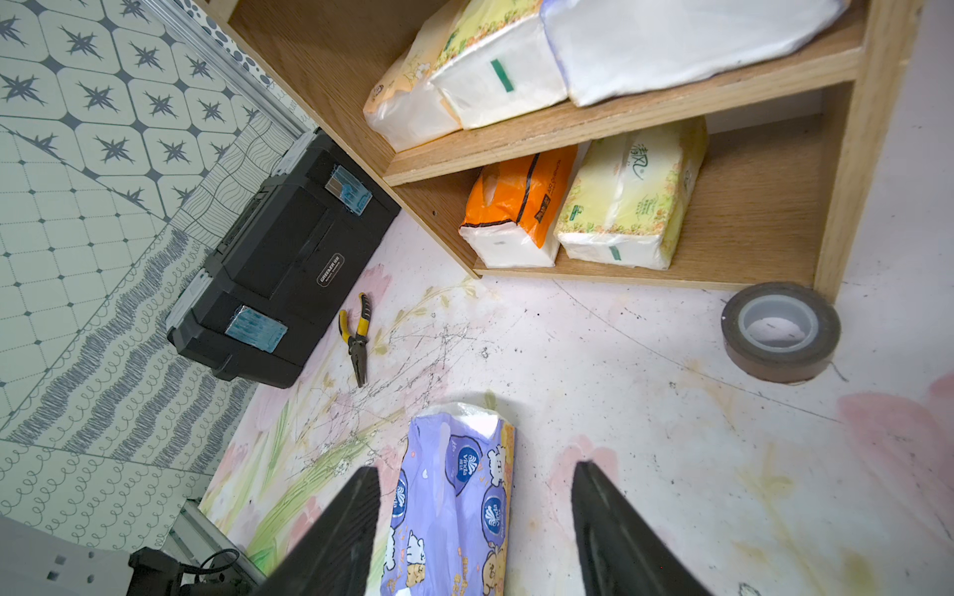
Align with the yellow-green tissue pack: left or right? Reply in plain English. I'd say right.
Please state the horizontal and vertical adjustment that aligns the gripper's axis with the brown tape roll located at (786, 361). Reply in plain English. Move 18.7 centimeters to the right and 3.6 centimeters down.
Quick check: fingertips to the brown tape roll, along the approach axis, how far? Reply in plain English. Around 10.0 centimeters to go.
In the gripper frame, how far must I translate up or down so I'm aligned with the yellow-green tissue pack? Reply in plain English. Nudge it 3.5 centimeters up.
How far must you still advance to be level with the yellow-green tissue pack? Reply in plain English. Close to 21.5 centimeters.
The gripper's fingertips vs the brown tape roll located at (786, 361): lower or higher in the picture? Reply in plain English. The gripper's fingertips are lower in the picture.
